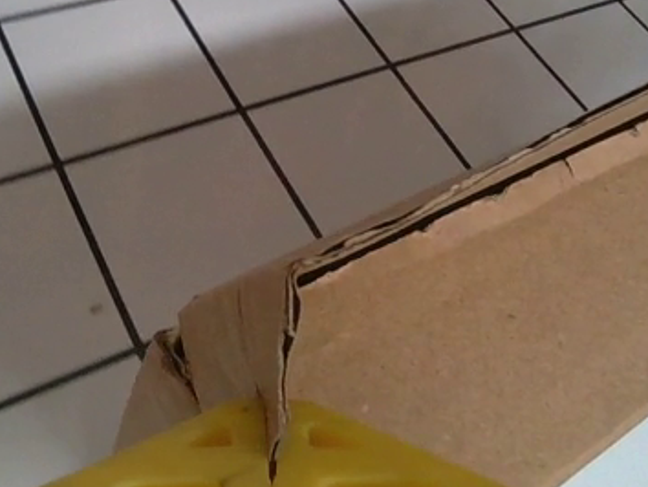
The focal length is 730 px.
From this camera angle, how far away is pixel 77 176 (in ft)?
1.092

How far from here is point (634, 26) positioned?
0.500 metres

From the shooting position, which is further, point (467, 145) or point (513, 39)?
point (513, 39)

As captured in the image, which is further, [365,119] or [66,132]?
[365,119]

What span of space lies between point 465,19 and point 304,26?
0.360ft

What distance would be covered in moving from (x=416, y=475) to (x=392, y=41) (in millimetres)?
387

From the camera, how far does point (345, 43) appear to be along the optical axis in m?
0.422

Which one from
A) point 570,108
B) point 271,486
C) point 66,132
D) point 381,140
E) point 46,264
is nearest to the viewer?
point 271,486

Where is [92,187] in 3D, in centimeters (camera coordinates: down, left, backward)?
(-2.6, 10.9, -33.2)

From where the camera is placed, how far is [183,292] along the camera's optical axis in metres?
0.319

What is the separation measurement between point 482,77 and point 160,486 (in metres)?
0.400

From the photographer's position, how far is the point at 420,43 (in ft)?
1.435

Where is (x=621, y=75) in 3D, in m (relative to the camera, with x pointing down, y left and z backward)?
(-0.107, -0.188, -0.468)

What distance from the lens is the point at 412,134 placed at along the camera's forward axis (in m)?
0.399

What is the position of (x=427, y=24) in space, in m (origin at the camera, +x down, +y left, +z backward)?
(-0.136, -0.064, -0.448)

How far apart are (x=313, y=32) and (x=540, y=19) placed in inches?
6.34

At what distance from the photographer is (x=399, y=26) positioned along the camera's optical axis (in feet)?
1.447

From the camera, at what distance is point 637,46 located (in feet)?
1.602

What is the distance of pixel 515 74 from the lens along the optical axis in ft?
1.461

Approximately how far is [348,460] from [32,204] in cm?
28.2

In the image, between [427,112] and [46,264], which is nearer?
[46,264]

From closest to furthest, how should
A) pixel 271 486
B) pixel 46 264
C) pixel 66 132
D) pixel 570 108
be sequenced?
1. pixel 271 486
2. pixel 46 264
3. pixel 66 132
4. pixel 570 108

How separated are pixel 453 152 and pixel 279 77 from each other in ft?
0.340
